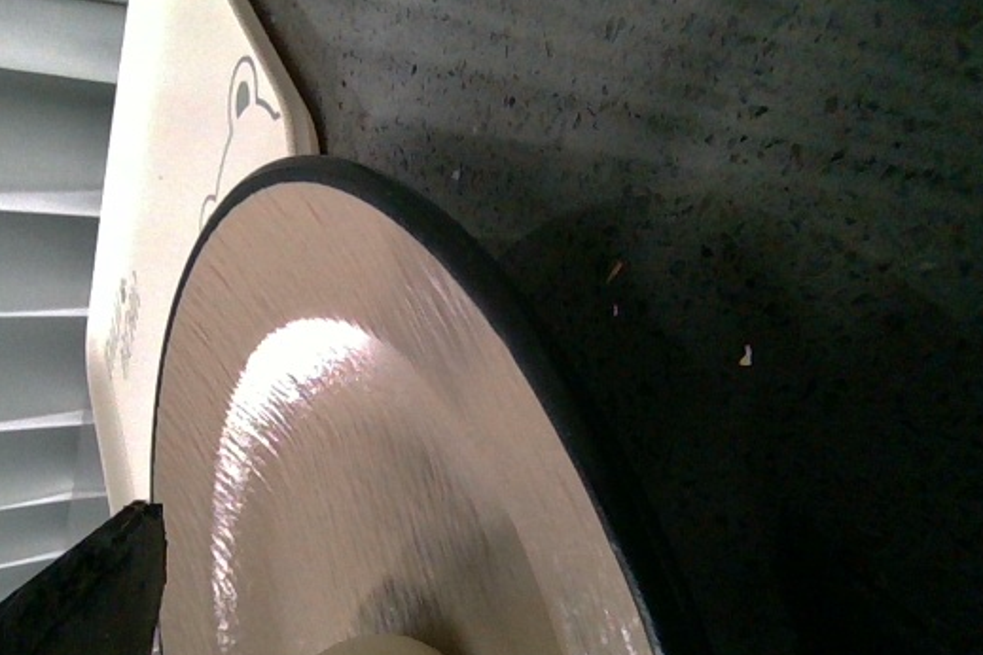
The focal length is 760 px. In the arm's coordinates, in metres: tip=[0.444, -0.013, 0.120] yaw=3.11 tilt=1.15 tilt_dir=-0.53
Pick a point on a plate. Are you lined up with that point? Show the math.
Plate: pixel (375, 464)
Going straight down, the gripper lands at: (693, 489)
Gap right in the picture ≈ -0.064 m
Gap up in the picture ≈ -0.007 m (measured in the arm's xy plane; from this camera angle, the point appears above the landing spot)
Picture right, in the arm's axes = (cos(yaw), sin(yaw)) = (cos(3.11), sin(3.11)) = (-1.000, 0.032)
Picture up, in the arm's axes = (-sin(yaw), cos(yaw)) = (-0.032, -1.000)
Move = gap right × picture right + gap up × picture up = -0.064 × (-1.000, 0.032) + (-0.007) × (-0.032, -1.000) = (0.064, 0.005) m
Goal = tip + move = (0.444, -0.013) + (0.064, 0.005) = (0.508, -0.008) m
Distance to move = √(0.064² + 0.005²) = 0.064 m
Lined up (within 0.02 m)? 0.064 ≥ 0.02, so no
